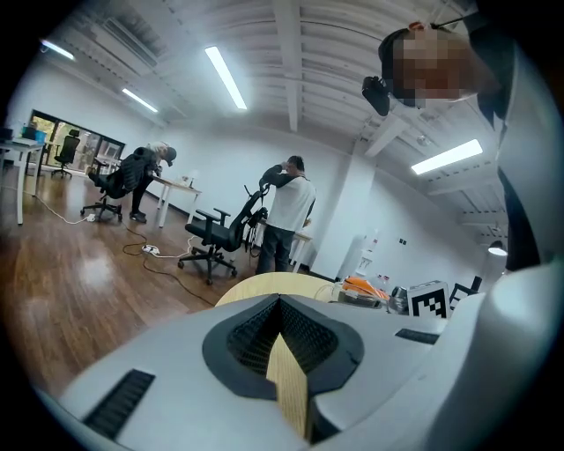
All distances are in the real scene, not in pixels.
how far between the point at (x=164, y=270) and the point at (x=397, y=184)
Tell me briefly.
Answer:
Around 4.0 m.
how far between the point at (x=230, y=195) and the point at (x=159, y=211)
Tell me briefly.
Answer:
Around 1.7 m.
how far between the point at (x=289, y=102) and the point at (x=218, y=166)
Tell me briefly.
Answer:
Around 2.0 m.
